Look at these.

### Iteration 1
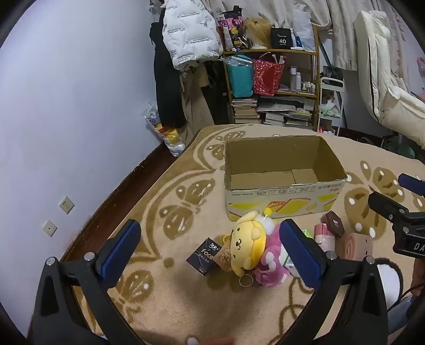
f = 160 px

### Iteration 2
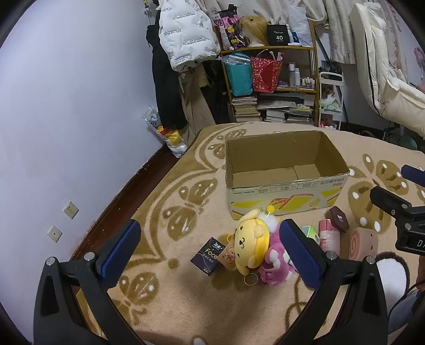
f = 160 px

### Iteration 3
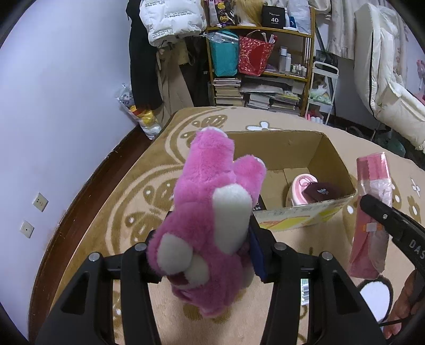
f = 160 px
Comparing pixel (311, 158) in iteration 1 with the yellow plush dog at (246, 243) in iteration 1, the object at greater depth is pixel (311, 158) in iteration 1.
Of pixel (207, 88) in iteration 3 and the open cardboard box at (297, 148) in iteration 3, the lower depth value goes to the open cardboard box at (297, 148) in iteration 3.
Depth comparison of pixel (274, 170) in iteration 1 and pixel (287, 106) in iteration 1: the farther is pixel (287, 106) in iteration 1.
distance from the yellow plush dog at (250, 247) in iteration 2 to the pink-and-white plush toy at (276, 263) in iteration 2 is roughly 5.0 cm
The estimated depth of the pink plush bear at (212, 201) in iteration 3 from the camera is 8.9 cm.
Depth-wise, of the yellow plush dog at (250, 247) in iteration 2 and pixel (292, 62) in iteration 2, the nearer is the yellow plush dog at (250, 247) in iteration 2.
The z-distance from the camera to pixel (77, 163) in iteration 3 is 79.5 cm.
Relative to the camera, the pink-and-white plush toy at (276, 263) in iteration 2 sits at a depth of 20.7 cm.
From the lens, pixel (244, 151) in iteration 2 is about 38.2 cm away.
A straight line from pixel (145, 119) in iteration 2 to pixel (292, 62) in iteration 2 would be 118.5 cm long.
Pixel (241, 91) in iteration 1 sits 106.5 cm from the camera.
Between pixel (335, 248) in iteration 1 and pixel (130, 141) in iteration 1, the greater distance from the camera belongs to pixel (130, 141) in iteration 1.
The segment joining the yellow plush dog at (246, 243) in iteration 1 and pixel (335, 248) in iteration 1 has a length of 20.7 cm.
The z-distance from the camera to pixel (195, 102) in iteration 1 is 115.0 cm.
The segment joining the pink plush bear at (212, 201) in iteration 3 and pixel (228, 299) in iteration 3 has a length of 6.4 cm.
